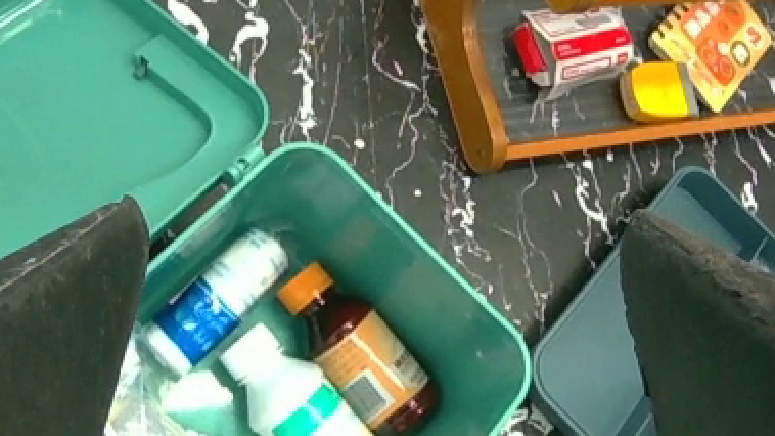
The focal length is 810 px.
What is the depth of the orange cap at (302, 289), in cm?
42.9
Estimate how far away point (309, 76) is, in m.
0.52
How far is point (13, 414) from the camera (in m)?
0.10
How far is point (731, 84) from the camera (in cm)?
62.6
